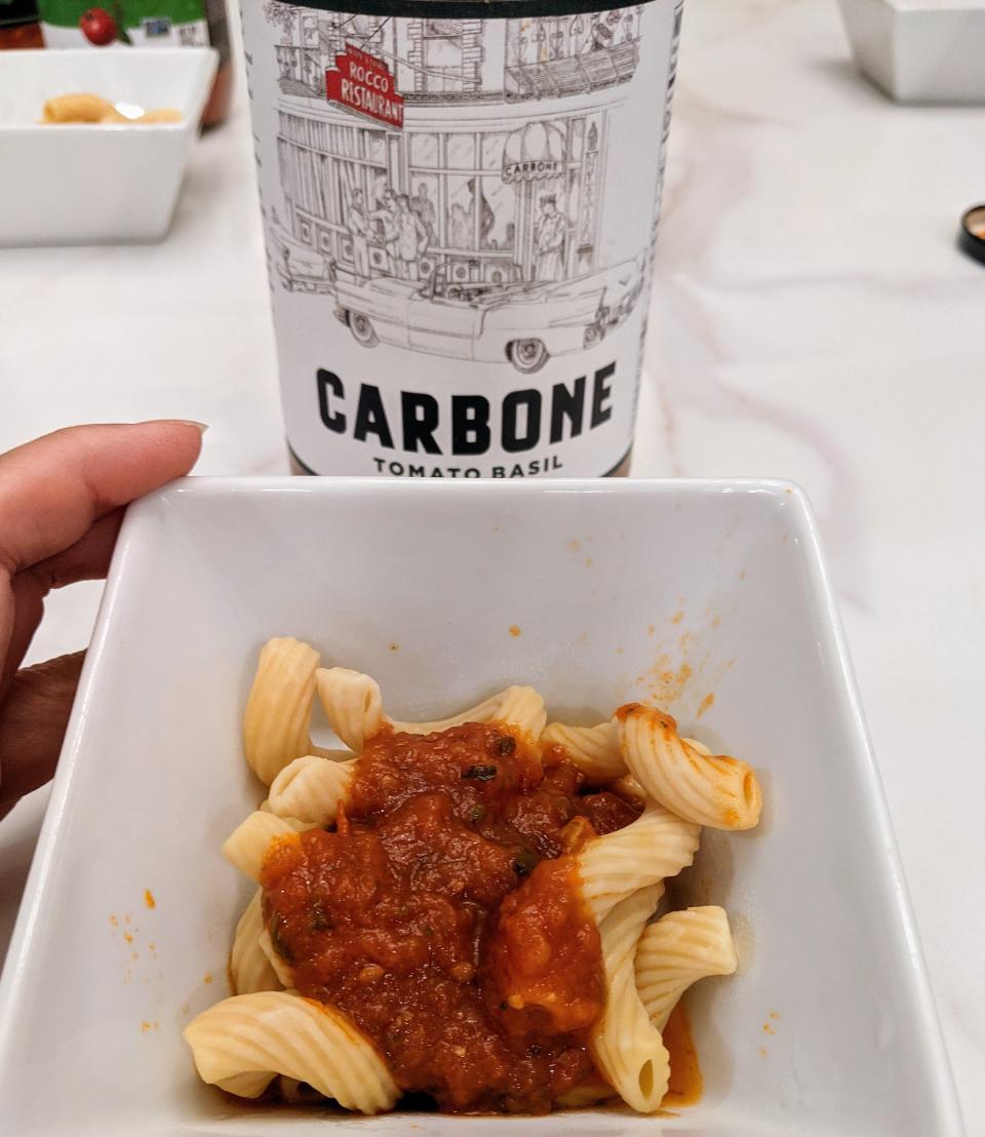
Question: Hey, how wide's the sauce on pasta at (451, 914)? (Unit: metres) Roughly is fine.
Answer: 0.06 metres.

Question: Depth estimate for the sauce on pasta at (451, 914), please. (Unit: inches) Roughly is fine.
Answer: 10 inches.

